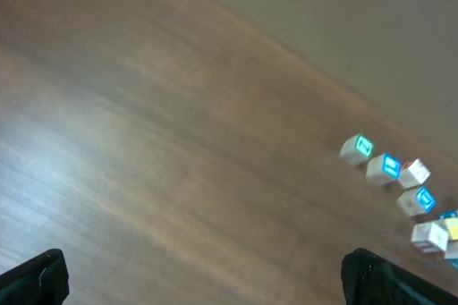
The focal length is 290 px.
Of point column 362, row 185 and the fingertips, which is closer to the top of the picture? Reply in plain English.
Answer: Point column 362, row 185 is closer to the top edge than the fingertips.
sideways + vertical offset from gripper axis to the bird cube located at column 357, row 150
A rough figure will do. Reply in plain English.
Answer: In the gripper's own frame, pointing the fingers straight at the bird cube located at column 357, row 150 calls for a shift of 21 cm right and 10 cm down.
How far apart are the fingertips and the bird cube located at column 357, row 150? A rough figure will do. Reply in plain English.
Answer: Measured from the fingertips, the bird cube located at column 357, row 150 is 40 cm away.
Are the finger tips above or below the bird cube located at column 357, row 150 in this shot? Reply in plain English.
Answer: The finger tips appear below the bird cube located at column 357, row 150 in the shot.
